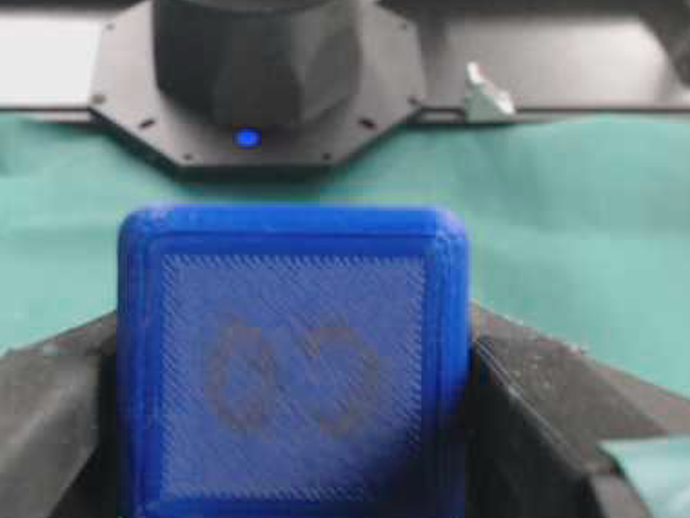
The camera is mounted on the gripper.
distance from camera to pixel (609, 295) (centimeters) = 60.3
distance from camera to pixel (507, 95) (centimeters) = 68.8
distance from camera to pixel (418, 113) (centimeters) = 68.4
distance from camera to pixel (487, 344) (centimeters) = 14.5
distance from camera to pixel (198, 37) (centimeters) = 62.9
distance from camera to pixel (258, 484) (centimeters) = 14.6
